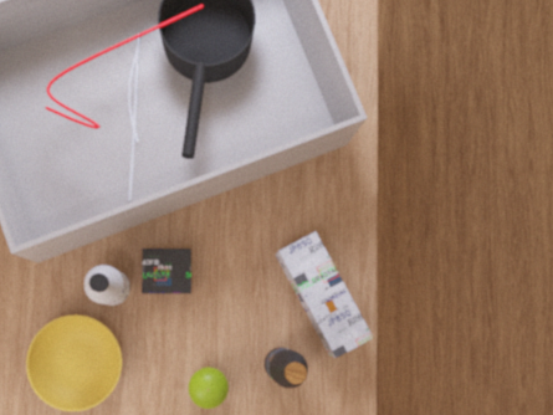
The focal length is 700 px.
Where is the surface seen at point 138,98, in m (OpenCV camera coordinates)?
(-0.254, -0.200, 1.291)

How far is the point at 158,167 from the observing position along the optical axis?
127.4 centimetres

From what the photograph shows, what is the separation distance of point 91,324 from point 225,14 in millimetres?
621

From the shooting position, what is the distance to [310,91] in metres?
1.32

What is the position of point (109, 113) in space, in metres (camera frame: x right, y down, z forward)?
(-0.305, -0.172, 1.282)

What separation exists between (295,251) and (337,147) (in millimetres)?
220

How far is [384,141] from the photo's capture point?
88.41 inches

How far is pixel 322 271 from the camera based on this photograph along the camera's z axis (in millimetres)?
1205

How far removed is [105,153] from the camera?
126.9 cm

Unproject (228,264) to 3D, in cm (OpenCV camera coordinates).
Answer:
(-8.7, 10.2, 126.0)

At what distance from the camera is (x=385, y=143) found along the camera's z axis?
2245 millimetres

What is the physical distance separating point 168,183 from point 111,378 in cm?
36.1

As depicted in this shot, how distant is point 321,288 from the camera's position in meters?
1.20

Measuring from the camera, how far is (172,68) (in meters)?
1.31

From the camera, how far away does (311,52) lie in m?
1.29
